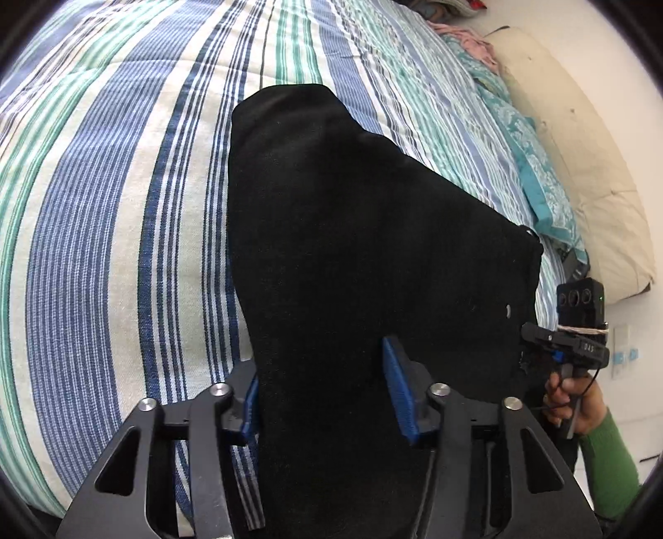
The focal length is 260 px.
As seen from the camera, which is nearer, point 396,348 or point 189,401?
point 189,401

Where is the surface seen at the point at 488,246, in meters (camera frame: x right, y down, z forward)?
(0.127, -0.021, 0.173)

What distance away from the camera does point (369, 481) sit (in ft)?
0.31

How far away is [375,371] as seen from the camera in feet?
0.37

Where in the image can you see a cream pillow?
(580,165)

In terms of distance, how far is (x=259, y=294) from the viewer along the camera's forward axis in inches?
3.83

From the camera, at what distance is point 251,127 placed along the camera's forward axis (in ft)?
0.37

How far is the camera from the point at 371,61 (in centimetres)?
29.6

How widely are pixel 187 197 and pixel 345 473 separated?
15.6cm

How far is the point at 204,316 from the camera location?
0.345 ft

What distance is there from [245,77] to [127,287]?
184mm

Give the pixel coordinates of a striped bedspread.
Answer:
(103, 207)

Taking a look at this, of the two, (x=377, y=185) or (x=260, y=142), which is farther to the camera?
(x=377, y=185)

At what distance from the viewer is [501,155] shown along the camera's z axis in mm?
541

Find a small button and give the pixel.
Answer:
[508, 309]

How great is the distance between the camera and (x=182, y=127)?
11.9 centimetres

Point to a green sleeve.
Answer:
[609,456]

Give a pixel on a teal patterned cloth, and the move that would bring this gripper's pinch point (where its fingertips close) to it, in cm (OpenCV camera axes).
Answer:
(538, 178), offset (61.4, -31.4, 38.6)

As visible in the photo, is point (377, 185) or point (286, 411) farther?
point (377, 185)

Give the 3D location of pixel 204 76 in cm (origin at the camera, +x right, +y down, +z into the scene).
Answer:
(-9.6, -15.4, 13.7)

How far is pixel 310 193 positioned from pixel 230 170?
44 millimetres
